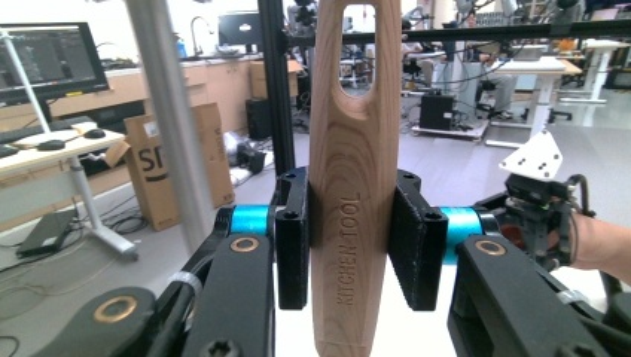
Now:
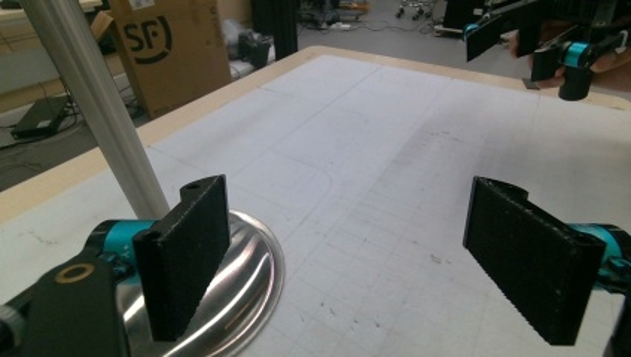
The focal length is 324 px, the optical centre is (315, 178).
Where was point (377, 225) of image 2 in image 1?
out of view
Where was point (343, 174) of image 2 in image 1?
hidden
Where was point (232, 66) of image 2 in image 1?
[232, 173]
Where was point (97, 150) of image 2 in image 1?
hidden
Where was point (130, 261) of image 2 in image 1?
on the gripper
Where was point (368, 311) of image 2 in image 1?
out of view
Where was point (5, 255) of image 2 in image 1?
out of view
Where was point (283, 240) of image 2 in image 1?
out of view
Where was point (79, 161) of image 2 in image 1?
hidden
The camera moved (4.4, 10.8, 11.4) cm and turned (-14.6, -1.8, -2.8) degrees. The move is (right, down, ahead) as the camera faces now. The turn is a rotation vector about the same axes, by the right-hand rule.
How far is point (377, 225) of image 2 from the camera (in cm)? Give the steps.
Same point in image 1: out of view, so can't triangulate
Depth by eye: about 28.2 cm
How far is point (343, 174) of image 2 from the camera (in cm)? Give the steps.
Same point in image 1: hidden, so can't triangulate
Depth by eye: about 34.0 cm
